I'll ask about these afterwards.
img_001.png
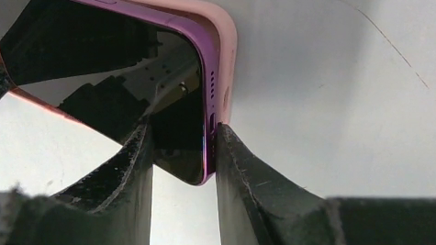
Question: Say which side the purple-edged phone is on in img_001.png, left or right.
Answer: left

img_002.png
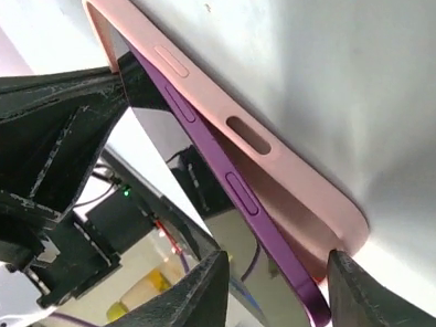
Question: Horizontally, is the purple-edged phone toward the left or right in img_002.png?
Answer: right

